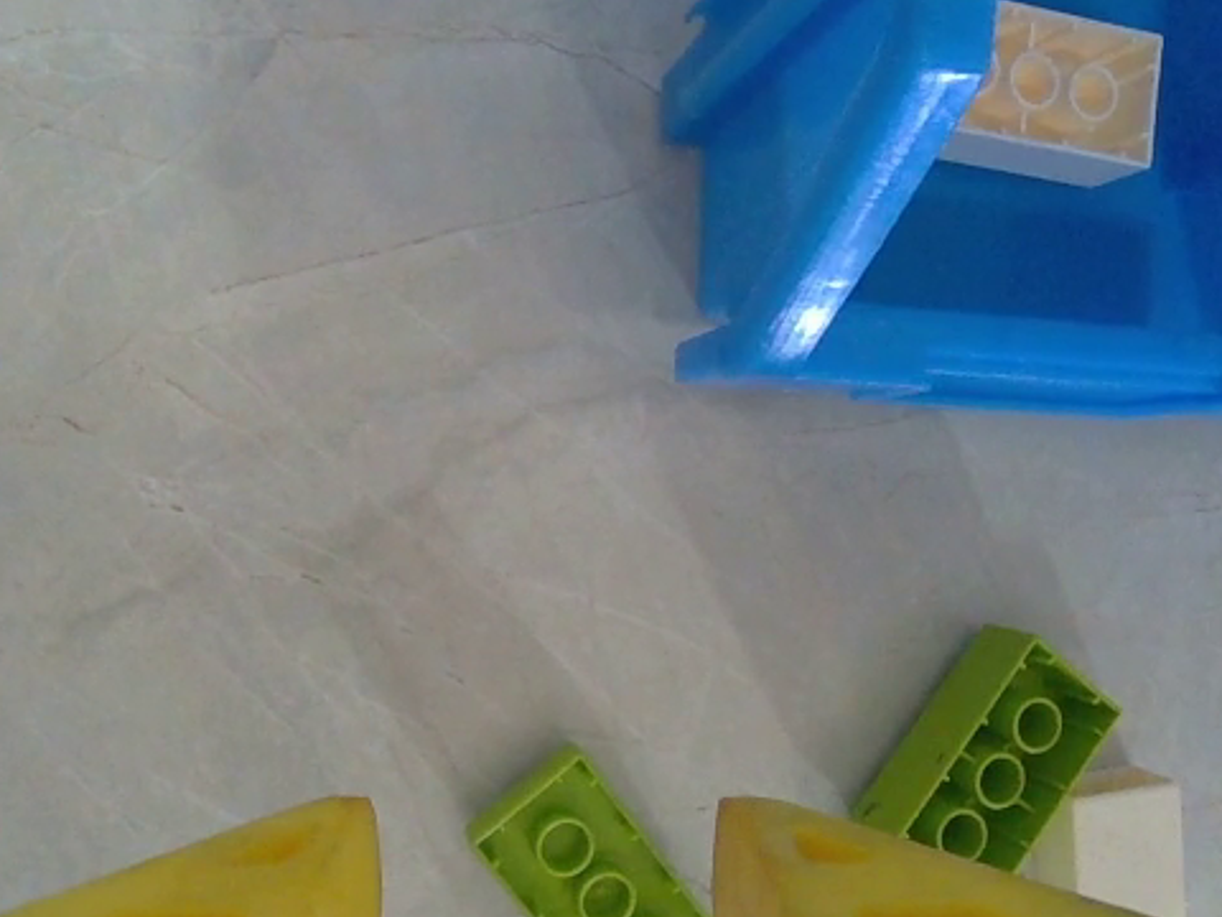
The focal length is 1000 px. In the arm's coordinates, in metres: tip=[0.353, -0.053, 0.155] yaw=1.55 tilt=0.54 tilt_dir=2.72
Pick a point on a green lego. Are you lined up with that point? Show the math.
Green lego: pixel (561, 841)
Going straight down, the gripper lands at: (403, 658)
Error right in the image ≈ 0.034 m
Error up in the image ≈ -0.041 m
Image right, in the arm's axes = (cos(yaw), sin(yaw)) = (cos(1.55), sin(1.55)) = (0.021, 1.000)
Image up, in the arm's axes = (-sin(yaw), cos(yaw)) = (-1.000, 0.021)
Move = error right × image right + error up × image up = 0.034 × (0.021, 1.000) + (-0.041) × (-1.000, 0.021) = (0.042, 0.033) m
New position = tip + move = (0.353, -0.053) + (0.042, 0.033) = (0.395, -0.020) m
Distance to move = √(0.042² + 0.033²) = 0.053 m
Lined up (within 0.02 m)? 0.053 ≥ 0.02, so no
